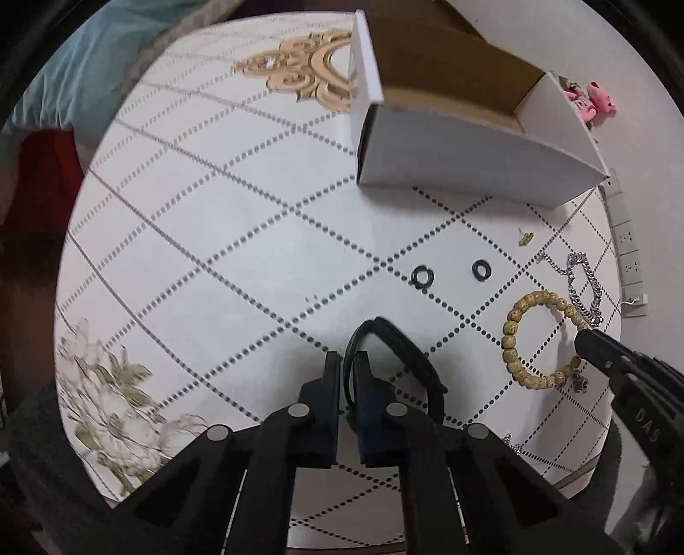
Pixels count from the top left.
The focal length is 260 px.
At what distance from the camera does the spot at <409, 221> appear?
13.8 centimeters
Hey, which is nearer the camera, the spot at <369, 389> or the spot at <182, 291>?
the spot at <369, 389>
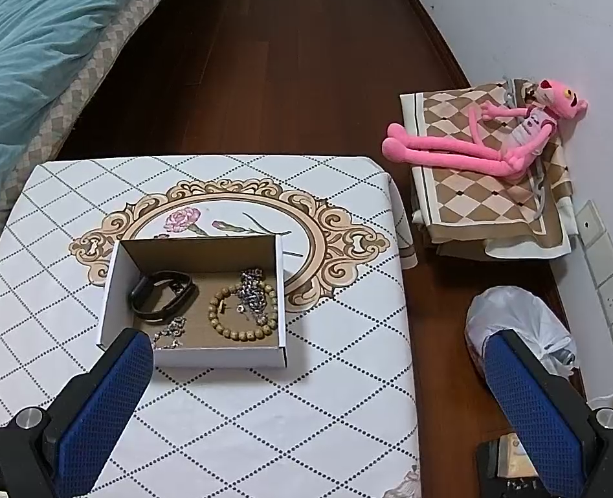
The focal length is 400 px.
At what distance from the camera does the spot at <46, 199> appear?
50.7 centimeters
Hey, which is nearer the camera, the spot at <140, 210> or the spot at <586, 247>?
the spot at <140, 210>
